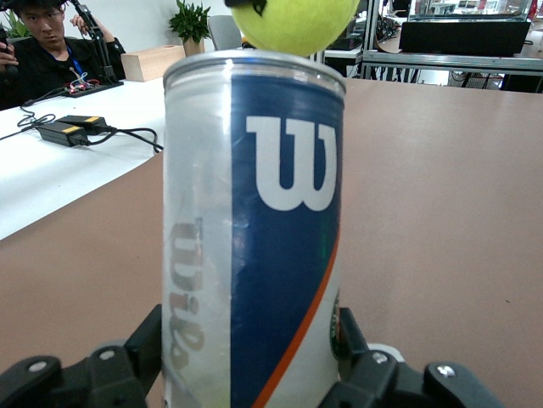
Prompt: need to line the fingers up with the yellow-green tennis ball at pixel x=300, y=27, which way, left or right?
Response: right

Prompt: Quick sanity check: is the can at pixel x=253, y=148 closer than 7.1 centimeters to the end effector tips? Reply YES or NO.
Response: NO

